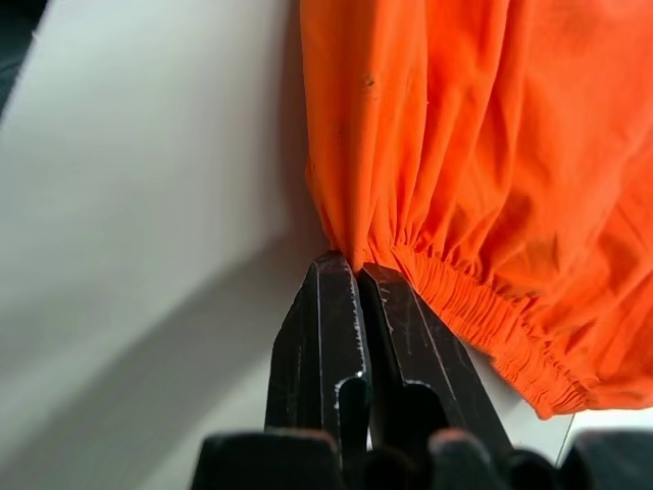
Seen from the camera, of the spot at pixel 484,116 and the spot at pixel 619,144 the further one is the spot at pixel 619,144.
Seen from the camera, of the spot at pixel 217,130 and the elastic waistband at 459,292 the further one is the elastic waistband at 459,292.
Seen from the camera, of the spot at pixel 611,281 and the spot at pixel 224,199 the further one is the spot at pixel 611,281.
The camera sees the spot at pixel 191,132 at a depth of 9 cm.
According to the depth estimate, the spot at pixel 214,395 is 11 cm from the camera.
